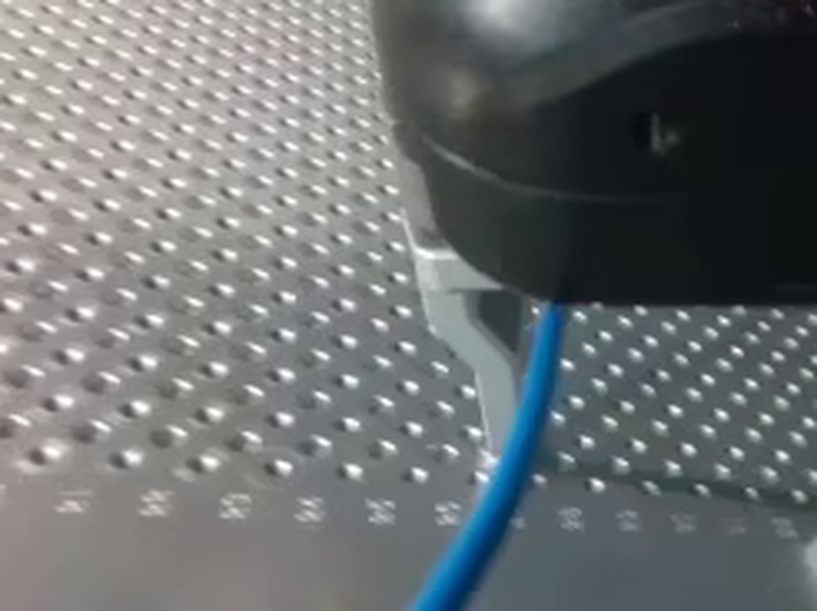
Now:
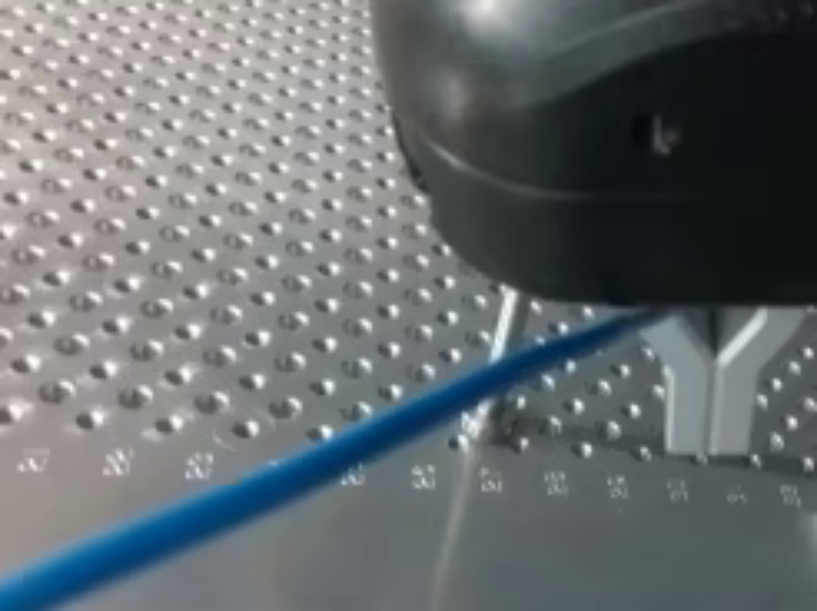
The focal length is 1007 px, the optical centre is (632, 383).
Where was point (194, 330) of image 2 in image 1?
[217, 367]
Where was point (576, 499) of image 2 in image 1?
[591, 533]
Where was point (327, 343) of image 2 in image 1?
[345, 380]
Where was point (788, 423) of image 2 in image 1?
[779, 457]
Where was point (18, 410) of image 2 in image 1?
[52, 449]
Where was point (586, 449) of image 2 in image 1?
[596, 485]
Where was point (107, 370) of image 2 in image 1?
[136, 408]
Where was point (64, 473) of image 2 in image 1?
[106, 513]
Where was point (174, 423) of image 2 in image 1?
[205, 462]
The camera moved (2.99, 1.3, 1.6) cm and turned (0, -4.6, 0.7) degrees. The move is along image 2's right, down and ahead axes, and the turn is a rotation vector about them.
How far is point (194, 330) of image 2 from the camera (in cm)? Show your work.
In image 1: (217, 367)
Lens distortion: small
Without the rotation = (217, 367) rotated by (0, 4.6, -0.7) degrees = (309, 372)
Shift in x = 309 - 194 = 115 px
Pixels from centre = 309 - 632 = -323 px
Depth = (focal length * move right - pixels from centre * move ahead) / shift = (1007 * 2.99 - (-323) * 1.6) / 115 = (3010.93 - (-516.8)) / 115 = 3527.73 / 115 = 30.7 cm
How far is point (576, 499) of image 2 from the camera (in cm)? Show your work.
In image 1: (591, 533)
Lens distortion: small
Without the rotation = (591, 533) rotated by (0, 4.6, -0.7) degrees = (674, 533)
Shift in x = 674 - 576 = 98 px
Pixels from centre = 674 - 632 = 42 px
Depth = (focal length * move right - pixels from centre * move ahead) / shift = (1007 * 2.99 - 42 * 1.6) / 98 = (3010.93 - 67.2) / 98 = 2943.73 / 98 = 30.0 cm
